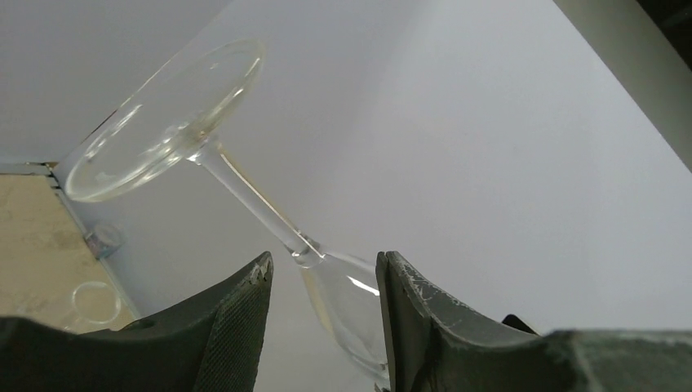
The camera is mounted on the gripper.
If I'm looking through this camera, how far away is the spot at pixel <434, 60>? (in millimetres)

585 millimetres.

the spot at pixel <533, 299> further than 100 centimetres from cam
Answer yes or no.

No.

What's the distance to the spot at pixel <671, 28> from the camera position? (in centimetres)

157.9 centimetres.

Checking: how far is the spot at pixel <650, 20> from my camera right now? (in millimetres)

1632 millimetres.

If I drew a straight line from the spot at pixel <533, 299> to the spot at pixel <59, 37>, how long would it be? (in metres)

0.838 metres.

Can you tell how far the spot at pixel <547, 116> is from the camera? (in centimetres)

55.0 centimetres.

